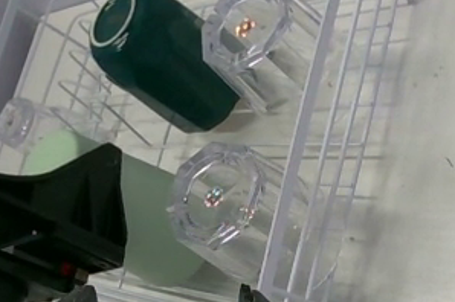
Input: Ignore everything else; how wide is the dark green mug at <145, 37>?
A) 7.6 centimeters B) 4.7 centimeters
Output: A) 7.6 centimeters
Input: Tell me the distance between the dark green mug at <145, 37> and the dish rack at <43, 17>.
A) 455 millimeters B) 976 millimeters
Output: A) 455 millimeters
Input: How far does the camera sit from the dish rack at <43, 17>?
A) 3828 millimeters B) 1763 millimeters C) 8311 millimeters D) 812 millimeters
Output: D) 812 millimeters
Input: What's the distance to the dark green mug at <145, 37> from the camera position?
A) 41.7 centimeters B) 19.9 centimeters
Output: A) 41.7 centimeters
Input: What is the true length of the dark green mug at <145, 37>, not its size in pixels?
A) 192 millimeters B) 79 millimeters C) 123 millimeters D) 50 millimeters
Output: C) 123 millimeters
